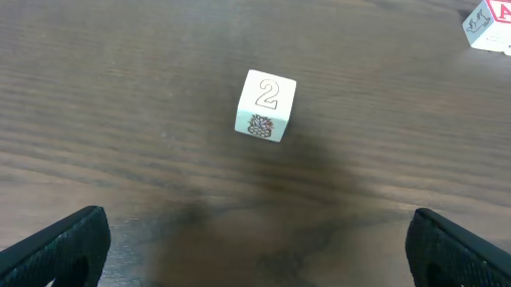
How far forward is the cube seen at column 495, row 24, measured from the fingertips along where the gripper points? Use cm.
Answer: approx. 18.9 cm
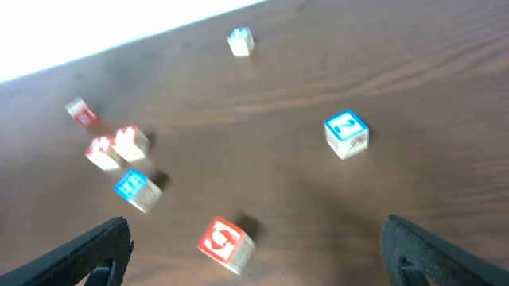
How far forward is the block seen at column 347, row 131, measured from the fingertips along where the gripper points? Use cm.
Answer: approx. 14.9 cm
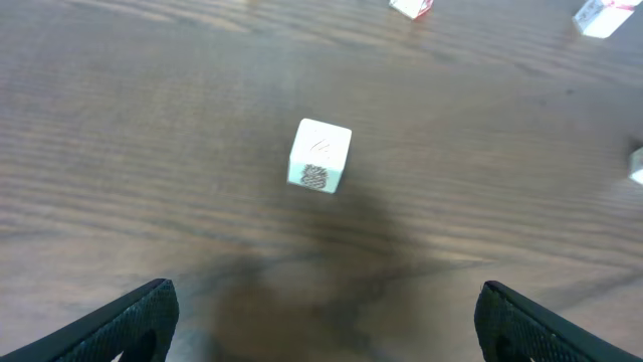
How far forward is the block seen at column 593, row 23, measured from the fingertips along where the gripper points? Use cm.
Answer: approx. 30.2 cm
